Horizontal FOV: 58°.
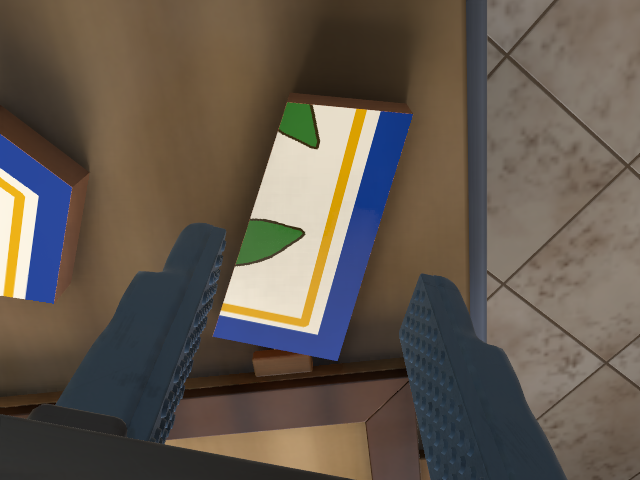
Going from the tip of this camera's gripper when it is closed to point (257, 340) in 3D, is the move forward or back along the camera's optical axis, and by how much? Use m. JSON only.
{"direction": "forward", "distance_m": 0.028}

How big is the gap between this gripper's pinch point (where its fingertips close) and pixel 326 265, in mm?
17

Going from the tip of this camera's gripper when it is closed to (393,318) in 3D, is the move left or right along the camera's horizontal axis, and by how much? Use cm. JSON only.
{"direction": "right", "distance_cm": 2.6}

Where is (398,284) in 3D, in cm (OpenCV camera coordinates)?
(2.6, 1.4, 18.6)

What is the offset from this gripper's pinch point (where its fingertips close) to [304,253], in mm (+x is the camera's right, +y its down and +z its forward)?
(-4, -7, 15)

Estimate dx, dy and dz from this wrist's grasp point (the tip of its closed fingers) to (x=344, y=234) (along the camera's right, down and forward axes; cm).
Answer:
(0.8, -1.3, 1.2)

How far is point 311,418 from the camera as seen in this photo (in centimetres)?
19.6

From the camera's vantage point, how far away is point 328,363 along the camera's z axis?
200 millimetres

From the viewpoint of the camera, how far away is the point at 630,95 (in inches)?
37.51

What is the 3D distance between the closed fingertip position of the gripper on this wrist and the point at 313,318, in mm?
27

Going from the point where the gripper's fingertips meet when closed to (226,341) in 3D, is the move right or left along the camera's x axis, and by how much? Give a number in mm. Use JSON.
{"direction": "left", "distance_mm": 31}

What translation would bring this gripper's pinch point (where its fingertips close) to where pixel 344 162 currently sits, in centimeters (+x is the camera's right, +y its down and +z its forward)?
(0.8, -3.2, 0.3)

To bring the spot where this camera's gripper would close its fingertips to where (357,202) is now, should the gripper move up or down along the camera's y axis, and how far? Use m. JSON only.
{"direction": "up", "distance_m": 0.022}

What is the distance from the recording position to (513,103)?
0.96 m

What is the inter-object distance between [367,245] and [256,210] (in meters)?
0.03

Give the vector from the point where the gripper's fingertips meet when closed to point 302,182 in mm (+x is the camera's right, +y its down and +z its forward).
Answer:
(-4, -27, 6)

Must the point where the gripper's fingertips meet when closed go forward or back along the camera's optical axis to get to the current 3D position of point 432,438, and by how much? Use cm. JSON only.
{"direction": "back", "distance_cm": 3.8}

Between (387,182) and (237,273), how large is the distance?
5.2 centimetres

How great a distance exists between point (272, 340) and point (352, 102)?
0.252ft

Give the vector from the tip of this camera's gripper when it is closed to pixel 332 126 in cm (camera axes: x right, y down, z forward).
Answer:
(0.4, -4.1, -0.1)
